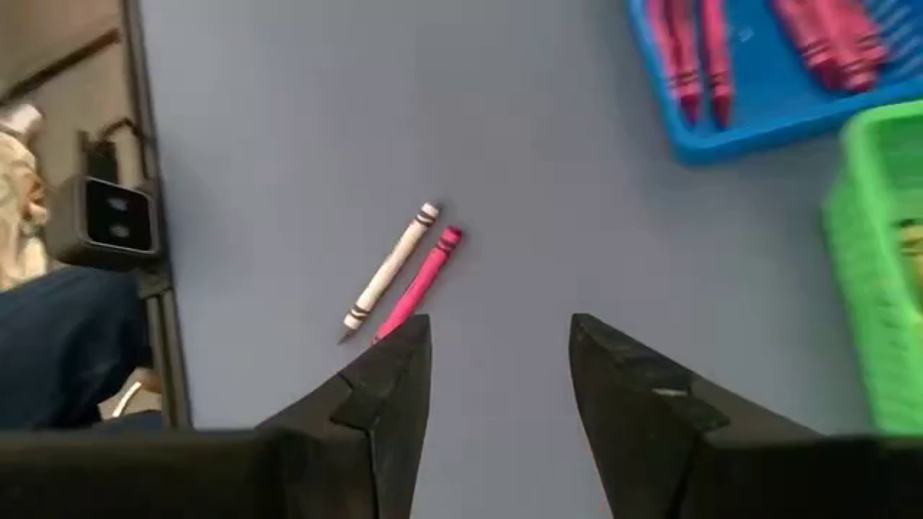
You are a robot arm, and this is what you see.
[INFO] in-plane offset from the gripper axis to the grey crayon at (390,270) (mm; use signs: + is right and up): [-47, -36]
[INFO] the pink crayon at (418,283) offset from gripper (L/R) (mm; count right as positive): -31
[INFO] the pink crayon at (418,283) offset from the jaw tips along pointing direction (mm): 125
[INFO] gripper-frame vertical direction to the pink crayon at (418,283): down
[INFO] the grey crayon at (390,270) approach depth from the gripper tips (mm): 130
